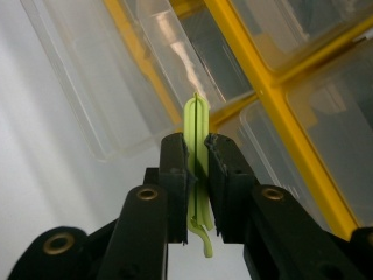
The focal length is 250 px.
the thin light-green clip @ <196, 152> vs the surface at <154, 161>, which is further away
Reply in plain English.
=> Between the thin light-green clip @ <196, 152> and the surface at <154, 161>, the greater distance from the camera belongs to the surface at <154, 161>.
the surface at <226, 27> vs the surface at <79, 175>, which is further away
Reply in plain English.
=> Between the surface at <226, 27> and the surface at <79, 175>, the greater distance from the camera belongs to the surface at <79, 175>.
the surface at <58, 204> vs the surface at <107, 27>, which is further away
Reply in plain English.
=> Between the surface at <58, 204> and the surface at <107, 27>, the greater distance from the camera belongs to the surface at <107, 27>.
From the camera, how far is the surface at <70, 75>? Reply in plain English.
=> The distance between the camera and the surface at <70, 75> comes out to 32.9 centimeters.
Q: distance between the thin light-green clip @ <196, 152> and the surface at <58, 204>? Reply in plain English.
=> The straight-line distance between the thin light-green clip @ <196, 152> and the surface at <58, 204> is 26.4 centimeters.
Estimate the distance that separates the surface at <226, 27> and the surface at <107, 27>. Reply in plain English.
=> As the crow flies, the surface at <226, 27> to the surface at <107, 27> is 26.2 centimeters.
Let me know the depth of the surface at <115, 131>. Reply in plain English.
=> The surface at <115, 131> is at a depth of 33.0 centimeters.
